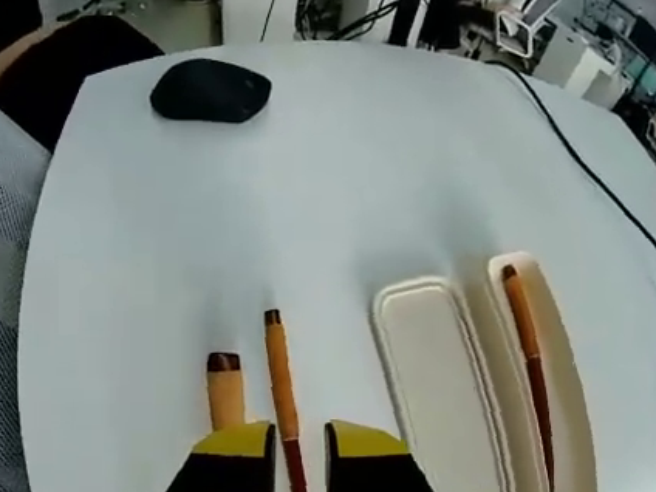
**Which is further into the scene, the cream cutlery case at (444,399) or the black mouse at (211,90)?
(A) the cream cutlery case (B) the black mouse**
(B) the black mouse

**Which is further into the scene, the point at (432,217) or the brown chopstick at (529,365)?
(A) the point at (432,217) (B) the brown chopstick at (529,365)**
(A) the point at (432,217)

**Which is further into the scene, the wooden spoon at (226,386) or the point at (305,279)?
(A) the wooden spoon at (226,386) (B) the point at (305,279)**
(B) the point at (305,279)

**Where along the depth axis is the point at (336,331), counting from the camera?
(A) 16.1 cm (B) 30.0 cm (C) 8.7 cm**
(A) 16.1 cm

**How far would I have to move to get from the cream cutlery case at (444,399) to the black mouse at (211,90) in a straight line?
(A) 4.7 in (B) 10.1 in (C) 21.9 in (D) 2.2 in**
(B) 10.1 in

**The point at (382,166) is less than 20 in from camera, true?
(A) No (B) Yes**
(B) Yes

